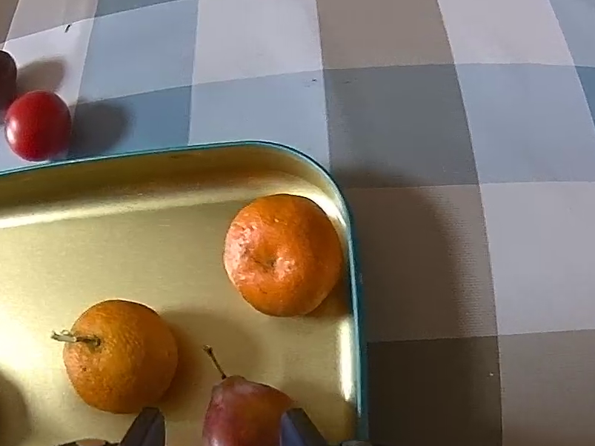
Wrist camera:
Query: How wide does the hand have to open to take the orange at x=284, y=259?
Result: Approx. 4.1 centimeters.
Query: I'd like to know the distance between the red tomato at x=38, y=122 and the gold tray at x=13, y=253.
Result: Approx. 6.4 centimeters.
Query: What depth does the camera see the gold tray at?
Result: Approx. 25.5 centimeters.
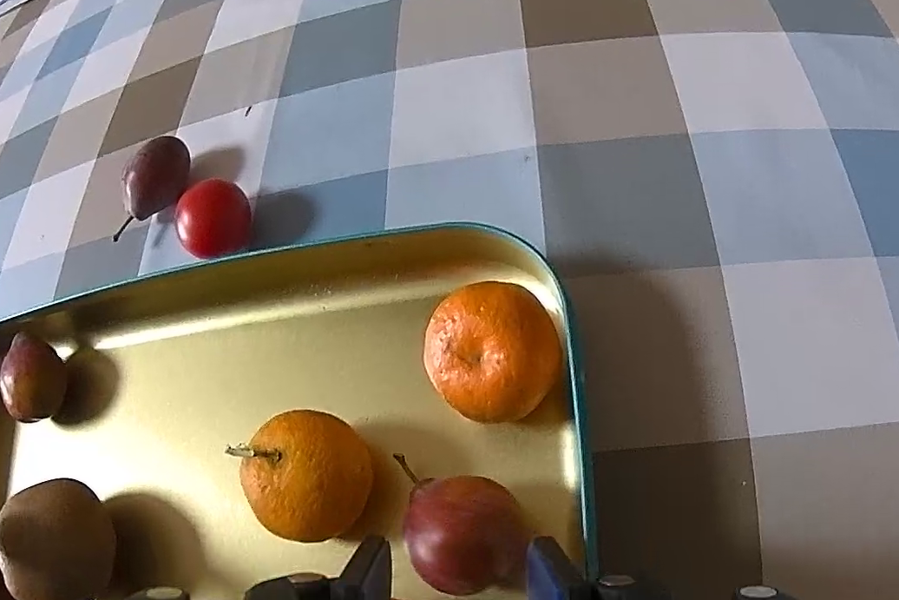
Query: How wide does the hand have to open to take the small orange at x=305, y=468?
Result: Approx. 4.2 centimeters.
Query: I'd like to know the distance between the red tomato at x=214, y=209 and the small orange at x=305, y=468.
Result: Approx. 12.8 centimeters.
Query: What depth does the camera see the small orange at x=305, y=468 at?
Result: Approx. 19.1 centimeters.
